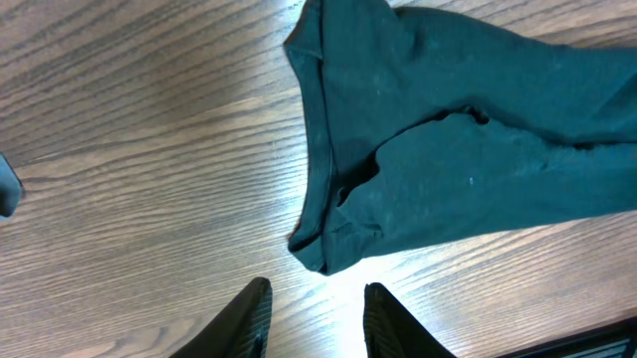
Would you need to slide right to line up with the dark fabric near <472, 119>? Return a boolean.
true
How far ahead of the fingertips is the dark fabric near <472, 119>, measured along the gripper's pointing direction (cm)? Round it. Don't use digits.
thirteen centimetres
